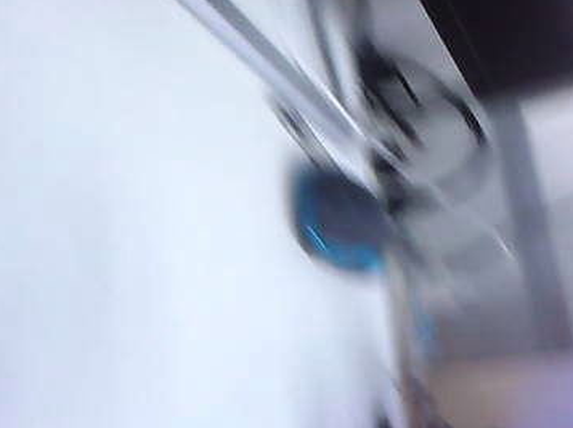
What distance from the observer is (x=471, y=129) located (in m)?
0.80

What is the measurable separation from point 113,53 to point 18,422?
0.452 ft

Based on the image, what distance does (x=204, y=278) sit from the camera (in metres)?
0.30

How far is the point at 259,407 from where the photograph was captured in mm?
326

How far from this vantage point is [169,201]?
28.9cm

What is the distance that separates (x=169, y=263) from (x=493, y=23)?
292mm

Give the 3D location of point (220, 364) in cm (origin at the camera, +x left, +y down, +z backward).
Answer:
(2.7, 6.2, -30.1)

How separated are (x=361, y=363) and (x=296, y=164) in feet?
0.45

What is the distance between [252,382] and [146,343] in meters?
0.08

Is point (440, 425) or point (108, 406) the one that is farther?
point (440, 425)

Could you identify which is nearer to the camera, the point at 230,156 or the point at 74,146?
the point at 74,146

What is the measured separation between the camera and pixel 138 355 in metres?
0.25

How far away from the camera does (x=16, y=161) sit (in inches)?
8.42

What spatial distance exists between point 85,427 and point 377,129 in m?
0.51

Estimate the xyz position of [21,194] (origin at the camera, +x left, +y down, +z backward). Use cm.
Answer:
(7.8, -0.6, -21.3)

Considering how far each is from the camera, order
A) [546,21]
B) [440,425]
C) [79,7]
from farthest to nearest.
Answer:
[440,425] → [546,21] → [79,7]

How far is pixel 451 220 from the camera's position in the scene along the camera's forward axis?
0.79 m

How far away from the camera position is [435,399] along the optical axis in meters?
0.64

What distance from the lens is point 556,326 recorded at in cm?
72.4

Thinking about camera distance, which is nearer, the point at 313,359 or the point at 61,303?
the point at 61,303

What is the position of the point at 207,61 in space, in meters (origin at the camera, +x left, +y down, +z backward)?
(0.037, -0.072, -0.341)

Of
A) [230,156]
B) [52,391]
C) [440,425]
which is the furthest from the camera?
[440,425]

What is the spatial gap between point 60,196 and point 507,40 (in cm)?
35.6
